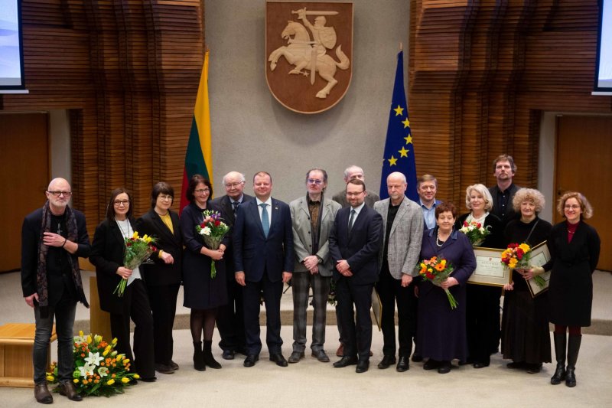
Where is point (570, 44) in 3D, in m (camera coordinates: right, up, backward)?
(2.65, 1.60, -8.83)

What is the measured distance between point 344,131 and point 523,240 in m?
3.56

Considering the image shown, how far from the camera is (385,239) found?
651 cm

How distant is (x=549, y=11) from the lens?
8.87 meters

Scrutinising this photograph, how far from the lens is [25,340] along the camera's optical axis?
6004 mm

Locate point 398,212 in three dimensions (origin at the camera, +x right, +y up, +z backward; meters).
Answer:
(0.68, -0.06, -6.46)

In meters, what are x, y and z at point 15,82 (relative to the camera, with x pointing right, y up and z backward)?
(-2.65, 1.11, -8.05)

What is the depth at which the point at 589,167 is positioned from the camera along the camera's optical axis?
31.8 ft

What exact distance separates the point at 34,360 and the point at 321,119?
15.2 ft

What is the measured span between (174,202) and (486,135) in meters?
3.36

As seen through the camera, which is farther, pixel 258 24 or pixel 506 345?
pixel 258 24

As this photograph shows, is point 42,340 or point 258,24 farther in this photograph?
point 258,24

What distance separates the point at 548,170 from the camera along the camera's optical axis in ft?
31.7

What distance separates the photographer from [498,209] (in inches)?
275

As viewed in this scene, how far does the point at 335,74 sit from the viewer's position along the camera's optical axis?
9.32 meters

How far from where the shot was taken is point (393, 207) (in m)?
6.54

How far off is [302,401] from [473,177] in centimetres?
409

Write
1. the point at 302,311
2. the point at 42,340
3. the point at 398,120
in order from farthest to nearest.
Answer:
the point at 398,120 → the point at 302,311 → the point at 42,340

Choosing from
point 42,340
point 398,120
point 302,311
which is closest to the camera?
point 42,340

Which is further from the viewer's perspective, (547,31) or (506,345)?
(547,31)

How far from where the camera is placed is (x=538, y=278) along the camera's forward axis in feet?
20.8

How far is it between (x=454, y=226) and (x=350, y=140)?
10.4 feet

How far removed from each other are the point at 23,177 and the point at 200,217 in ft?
13.2
